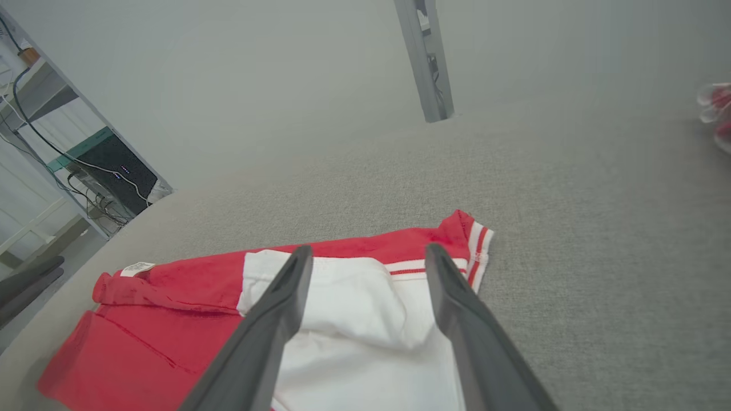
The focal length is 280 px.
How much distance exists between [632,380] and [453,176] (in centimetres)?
18.8

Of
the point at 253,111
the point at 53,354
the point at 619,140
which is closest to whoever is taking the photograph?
the point at 619,140

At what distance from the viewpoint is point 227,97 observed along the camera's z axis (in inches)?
30.09

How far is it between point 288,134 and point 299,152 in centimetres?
5.8

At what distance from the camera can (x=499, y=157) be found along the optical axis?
26.0 cm

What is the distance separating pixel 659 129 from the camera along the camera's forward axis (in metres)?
0.214

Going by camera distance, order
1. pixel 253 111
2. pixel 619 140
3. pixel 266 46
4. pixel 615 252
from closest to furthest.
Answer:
pixel 615 252 < pixel 619 140 < pixel 266 46 < pixel 253 111

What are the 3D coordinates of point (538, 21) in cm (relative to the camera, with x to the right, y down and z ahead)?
(32.4, -38.2, 50.1)

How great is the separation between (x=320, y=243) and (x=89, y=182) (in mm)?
1844

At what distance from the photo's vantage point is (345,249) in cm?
22.9

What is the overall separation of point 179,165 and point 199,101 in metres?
0.312

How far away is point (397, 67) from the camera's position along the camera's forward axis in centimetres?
61.6

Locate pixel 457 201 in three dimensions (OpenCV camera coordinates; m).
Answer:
(0.079, -0.022, 0.236)

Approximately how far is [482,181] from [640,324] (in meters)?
0.146

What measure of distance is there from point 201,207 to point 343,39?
0.457 metres

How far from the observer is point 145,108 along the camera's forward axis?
85.1cm

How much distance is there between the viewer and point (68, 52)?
761 millimetres

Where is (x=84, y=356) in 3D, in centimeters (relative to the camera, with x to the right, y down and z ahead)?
(-28.7, 13.3, 27.7)

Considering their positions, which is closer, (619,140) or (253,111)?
(619,140)

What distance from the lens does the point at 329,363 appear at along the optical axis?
16.7cm

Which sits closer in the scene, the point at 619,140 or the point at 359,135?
the point at 619,140

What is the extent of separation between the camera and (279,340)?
2.96 inches

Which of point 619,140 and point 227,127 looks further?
point 227,127
